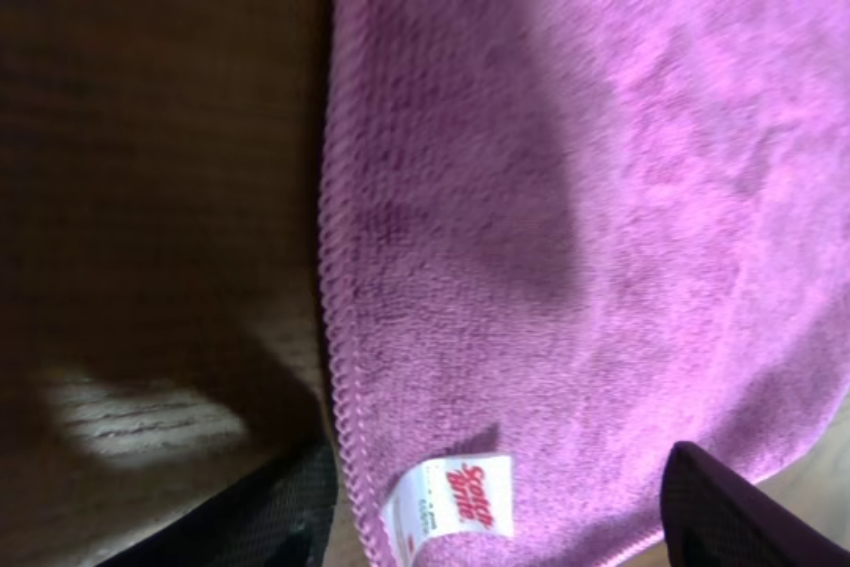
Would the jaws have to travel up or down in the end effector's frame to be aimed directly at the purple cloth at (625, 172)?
up
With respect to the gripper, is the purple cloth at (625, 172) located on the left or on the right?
right
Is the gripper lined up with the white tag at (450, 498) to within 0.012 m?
no
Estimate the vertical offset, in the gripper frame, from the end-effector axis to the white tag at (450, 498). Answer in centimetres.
down 2.2
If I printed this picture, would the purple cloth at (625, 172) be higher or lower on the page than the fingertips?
higher
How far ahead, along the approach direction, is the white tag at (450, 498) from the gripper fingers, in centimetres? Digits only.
1.1
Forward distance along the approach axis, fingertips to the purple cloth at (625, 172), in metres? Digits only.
0.052
